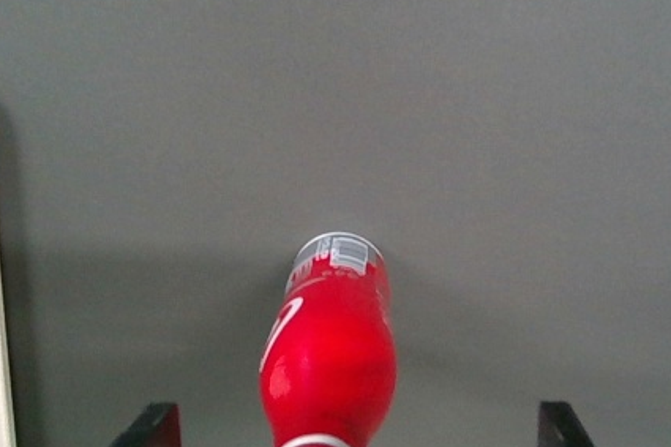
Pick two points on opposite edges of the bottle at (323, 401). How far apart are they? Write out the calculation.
Real span ~ 4.3 cm
Edge pixels: (262, 401), (392, 401)
Span in pixels = 392 - 262 = 130 px
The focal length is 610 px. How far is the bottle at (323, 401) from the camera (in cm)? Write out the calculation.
Distance from the camera = focal length * real span / span in pixels = 610 * 4.3 / 130 = 20.2 cm
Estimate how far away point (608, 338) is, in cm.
35.0
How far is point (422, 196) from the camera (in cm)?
32.5
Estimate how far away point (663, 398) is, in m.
0.361
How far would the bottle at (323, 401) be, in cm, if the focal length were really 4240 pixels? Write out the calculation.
Distance from the camera = focal length * real span / span in pixels = 4240 * 4.3 / 130 = 140.2 cm
